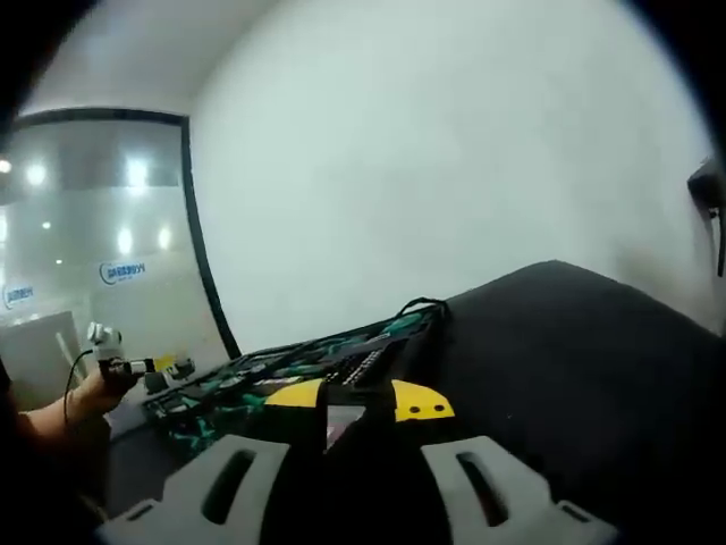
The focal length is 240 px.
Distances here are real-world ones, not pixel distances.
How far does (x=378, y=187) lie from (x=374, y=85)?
0.318 meters

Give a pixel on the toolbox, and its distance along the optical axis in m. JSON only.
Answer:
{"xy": [216, 392], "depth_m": 0.299}

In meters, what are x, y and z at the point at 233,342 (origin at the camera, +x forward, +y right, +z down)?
(0.996, -0.626, 0.333)

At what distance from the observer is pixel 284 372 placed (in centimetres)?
32.3

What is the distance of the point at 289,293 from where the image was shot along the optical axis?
778 mm

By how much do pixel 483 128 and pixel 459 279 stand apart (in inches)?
14.54

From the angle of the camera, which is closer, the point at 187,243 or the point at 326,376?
the point at 326,376

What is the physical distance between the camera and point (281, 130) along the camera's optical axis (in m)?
0.696

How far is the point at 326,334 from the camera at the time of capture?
0.736 metres

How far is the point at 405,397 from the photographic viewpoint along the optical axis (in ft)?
0.307

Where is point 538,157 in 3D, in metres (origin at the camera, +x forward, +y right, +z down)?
(0.389, 0.396, -0.262)

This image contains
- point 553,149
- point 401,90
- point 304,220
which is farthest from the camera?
point 304,220

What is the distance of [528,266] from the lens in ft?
1.443

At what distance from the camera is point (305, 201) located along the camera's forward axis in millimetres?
691

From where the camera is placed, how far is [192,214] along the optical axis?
3.289 feet

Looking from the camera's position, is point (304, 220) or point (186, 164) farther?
point (186, 164)

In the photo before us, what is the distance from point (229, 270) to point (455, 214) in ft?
2.958

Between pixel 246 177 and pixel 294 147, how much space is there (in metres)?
0.265
